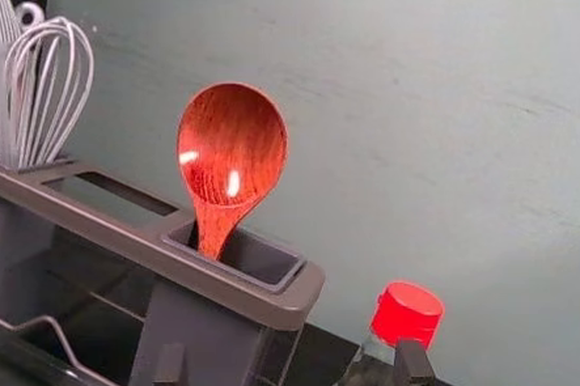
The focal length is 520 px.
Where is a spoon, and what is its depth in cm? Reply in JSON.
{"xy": [232, 131], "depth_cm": 28.6}
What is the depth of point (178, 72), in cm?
85.2
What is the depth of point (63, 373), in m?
0.34
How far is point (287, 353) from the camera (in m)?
0.47
